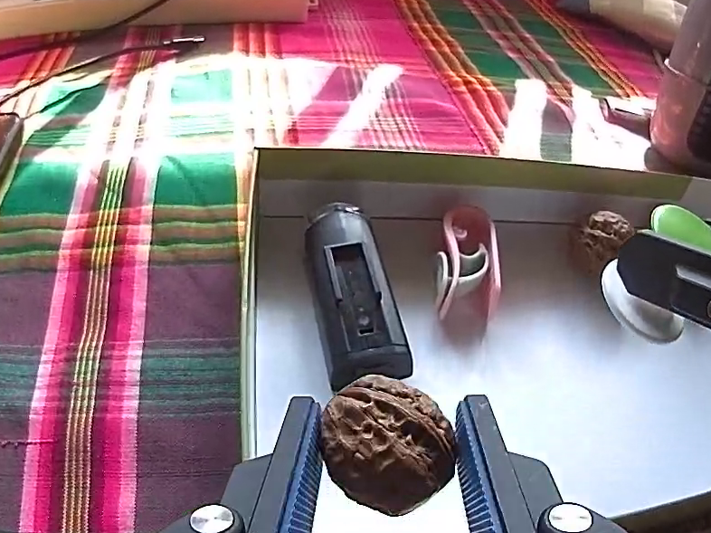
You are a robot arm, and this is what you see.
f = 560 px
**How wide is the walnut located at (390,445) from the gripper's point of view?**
approx. 0.025 m

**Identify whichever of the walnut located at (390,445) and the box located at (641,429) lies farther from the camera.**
the box

